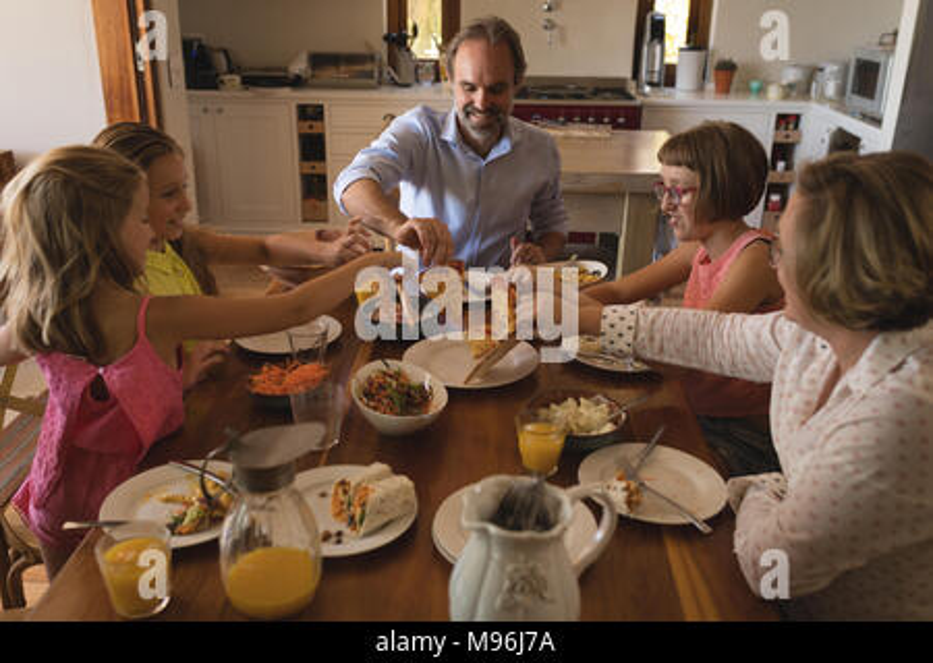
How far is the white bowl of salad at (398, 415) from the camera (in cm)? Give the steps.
Opposite edges: (350, 396), (448, 396)
Physical size ≈ 17.5 cm
Size in the image = 448 - 350 = 98 px
Focal length ≈ 790 px
Depth = focal length × physical size / size in the image = 790 × 17.5 / 98 = 141.1 cm
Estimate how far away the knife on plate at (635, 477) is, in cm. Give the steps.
Opposite edges: (622, 459), (703, 534)
Physical size ≈ 16.6 cm
Size in the image = √((703 - 622)² + (534 - 459)²) = 110 px
Depth = focal length × physical size / size in the image = 790 × 16.6 / 110 = 119.2 cm
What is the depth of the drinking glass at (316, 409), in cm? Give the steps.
Opposite edges: (325, 379), (325, 450)
Physical size ≈ 11.9 cm
Size in the image = 450 - 379 = 71 px
Depth = focal length × physical size / size in the image = 790 × 11.9 / 71 = 132.4 cm
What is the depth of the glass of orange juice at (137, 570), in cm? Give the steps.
Opposite edges: (132, 521), (132, 619)
Physical size ≈ 12.0 cm
Size in the image = 619 - 521 = 98 px
Depth = focal length × physical size / size in the image = 790 × 12.0 / 98 = 96.7 cm
